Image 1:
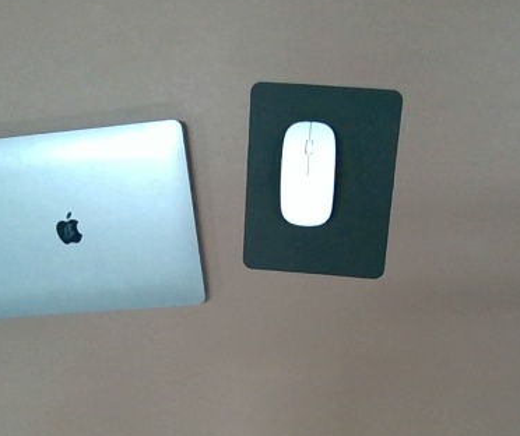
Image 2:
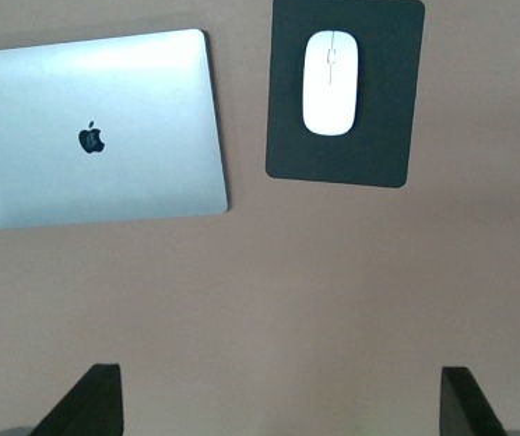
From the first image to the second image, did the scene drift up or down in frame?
Up.
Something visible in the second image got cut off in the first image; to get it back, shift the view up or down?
Down.
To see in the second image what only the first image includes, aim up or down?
Up.
